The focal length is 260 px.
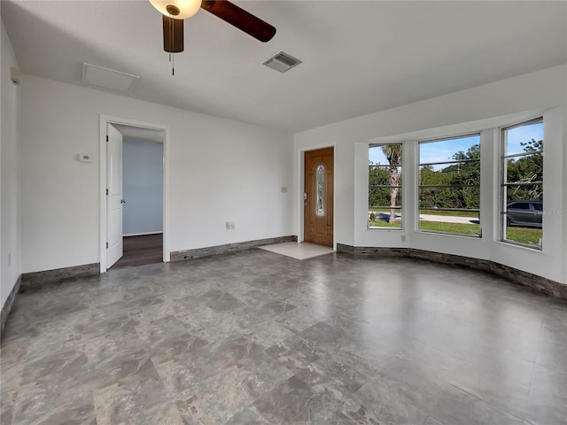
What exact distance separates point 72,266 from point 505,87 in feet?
20.4

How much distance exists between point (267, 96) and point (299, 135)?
7.74 feet

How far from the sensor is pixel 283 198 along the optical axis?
6.21 meters

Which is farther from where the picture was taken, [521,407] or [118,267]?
[118,267]

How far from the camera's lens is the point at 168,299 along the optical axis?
288 centimetres

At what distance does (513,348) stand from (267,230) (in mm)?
4511

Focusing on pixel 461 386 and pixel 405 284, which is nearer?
pixel 461 386

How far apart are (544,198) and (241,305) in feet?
12.5

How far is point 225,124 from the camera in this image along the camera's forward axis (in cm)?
511

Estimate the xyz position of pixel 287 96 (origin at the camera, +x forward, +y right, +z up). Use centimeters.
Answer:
(391, 6, 174)

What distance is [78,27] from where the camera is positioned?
2.34m

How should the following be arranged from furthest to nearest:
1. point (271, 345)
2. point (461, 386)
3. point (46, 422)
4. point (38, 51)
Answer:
point (38, 51) → point (271, 345) → point (461, 386) → point (46, 422)

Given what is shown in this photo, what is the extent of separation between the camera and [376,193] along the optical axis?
512 centimetres

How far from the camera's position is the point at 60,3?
2.06 m

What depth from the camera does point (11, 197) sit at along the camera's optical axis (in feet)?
8.70

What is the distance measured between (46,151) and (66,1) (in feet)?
6.94

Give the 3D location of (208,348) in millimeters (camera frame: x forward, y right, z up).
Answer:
(1984, -568, -1031)

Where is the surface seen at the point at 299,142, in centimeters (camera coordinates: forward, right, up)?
(623, 37, 166)

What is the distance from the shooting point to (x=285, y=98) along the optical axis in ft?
13.2

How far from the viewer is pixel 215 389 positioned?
5.13 ft

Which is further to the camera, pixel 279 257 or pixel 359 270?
pixel 279 257

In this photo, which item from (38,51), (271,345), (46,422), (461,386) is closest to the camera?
(46,422)

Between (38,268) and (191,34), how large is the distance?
3.43 m
